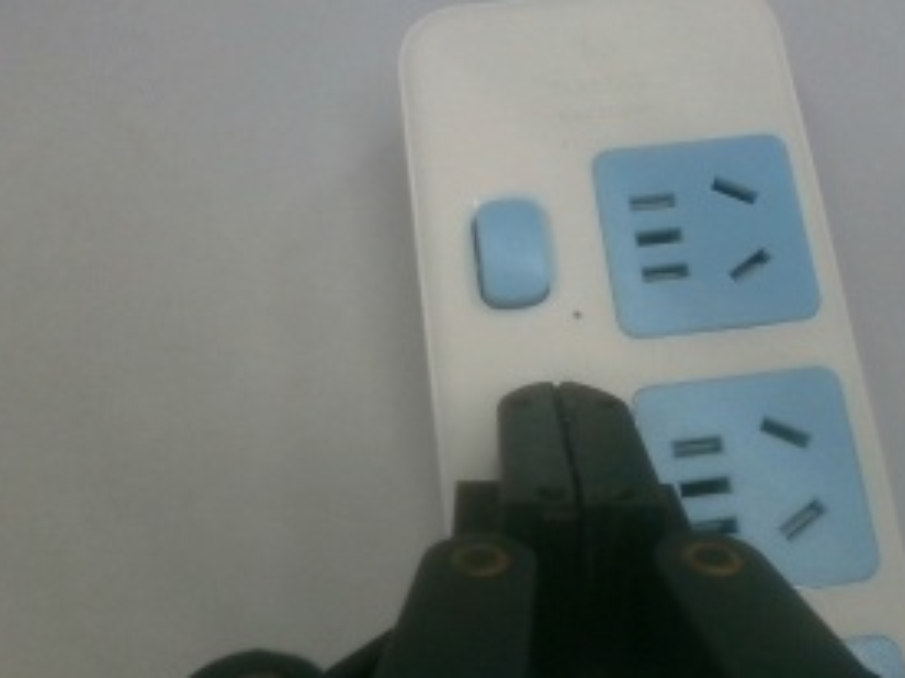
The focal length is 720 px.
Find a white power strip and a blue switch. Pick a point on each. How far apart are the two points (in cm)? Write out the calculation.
White power strip: pixel (620, 113), depth ≈ 12.7 cm
Blue switch: pixel (508, 251), depth ≈ 11.9 cm
Gap in the image plane ≈ 3.3 cm
Depth gap = 12.7 − 11.9 = 0.8 cm
Distance = √(gap in the image plane² + depth gap²) = √(3.3² + 0.8²) = 3.4 cm
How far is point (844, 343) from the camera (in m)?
0.117
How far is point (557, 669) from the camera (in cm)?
7.9
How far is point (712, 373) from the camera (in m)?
0.116
